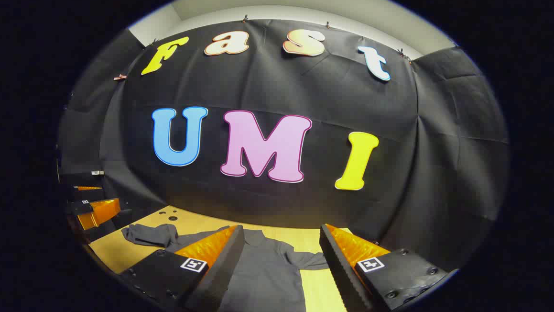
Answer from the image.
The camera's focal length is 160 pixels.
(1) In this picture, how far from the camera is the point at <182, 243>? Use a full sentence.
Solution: The estimated depth of the point at <182, 243> from the camera is 435 mm.
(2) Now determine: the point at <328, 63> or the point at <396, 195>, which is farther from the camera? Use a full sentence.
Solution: In terms of distance to the camera, between the point at <328, 63> and the point at <396, 195> the larger belongs to the point at <396, 195>.
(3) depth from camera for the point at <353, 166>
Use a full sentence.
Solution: By my estimate, the point at <353, 166> is 640 mm from the camera.
